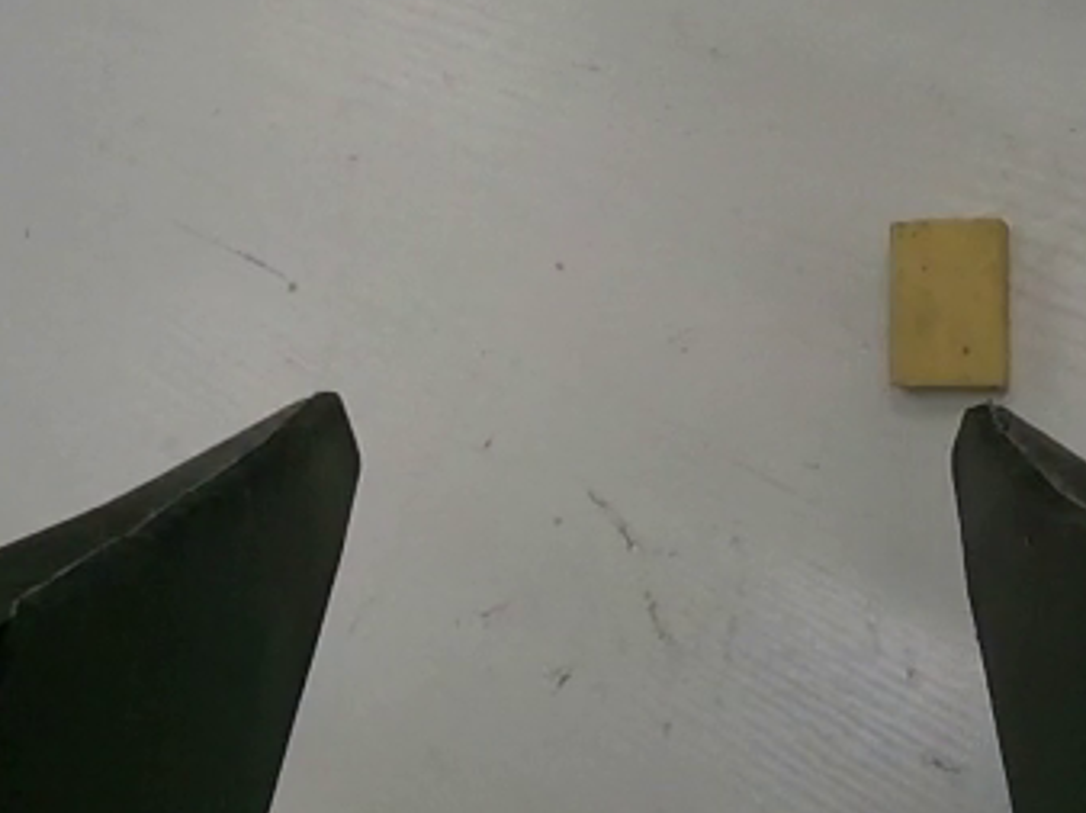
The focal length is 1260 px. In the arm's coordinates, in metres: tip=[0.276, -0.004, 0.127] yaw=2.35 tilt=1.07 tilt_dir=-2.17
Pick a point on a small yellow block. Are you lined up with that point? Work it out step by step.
Small yellow block: at (949, 300)
Spot straight below the gripper: (856, 456)
Offset right in the image ≈ 0.020 m
Offset up in the image ≈ 0.029 m
Image right, in the arm's axes = (cos(yaw), sin(yaw)) = (cos(2.35), sin(2.35)) = (-0.703, 0.711)
Image up, in the arm's axes = (-sin(yaw), cos(yaw)) = (-0.711, -0.703)
Move = offset right × image right + offset up × image up = 0.020 × (-0.703, 0.711) + 0.029 × (-0.711, -0.703) = (-0.035, -0.006) m
Target = tip + move = (0.276, -0.004) + (-0.035, -0.006) = (0.241, -0.010) m
Length of the move = √((-0.035)² + (-0.006)²) = 0.036 m
Lined up (within 0.02 m)? 0.036 ≥ 0.02, so no
